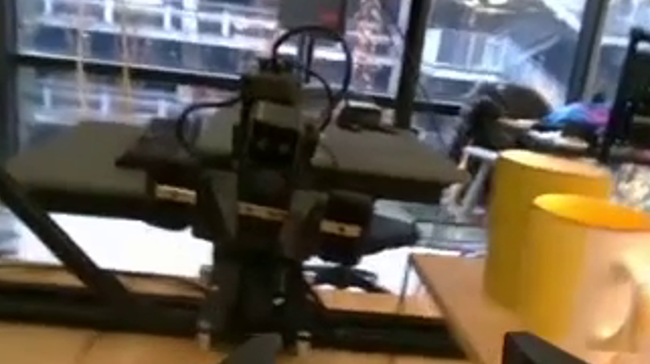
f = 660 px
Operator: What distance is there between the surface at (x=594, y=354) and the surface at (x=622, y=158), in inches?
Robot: roughly 84.7in
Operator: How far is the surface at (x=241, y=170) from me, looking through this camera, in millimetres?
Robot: 551mm or so.
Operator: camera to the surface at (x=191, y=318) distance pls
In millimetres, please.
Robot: About 731mm.
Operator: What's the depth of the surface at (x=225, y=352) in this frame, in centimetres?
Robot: Roughly 69.0cm from the viewpoint.
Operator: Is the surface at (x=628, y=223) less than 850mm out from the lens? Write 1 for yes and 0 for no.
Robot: 1
